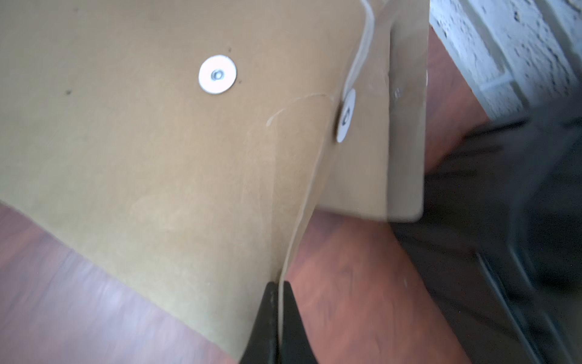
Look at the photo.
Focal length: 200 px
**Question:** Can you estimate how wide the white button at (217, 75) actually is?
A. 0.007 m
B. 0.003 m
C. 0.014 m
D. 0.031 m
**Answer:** D

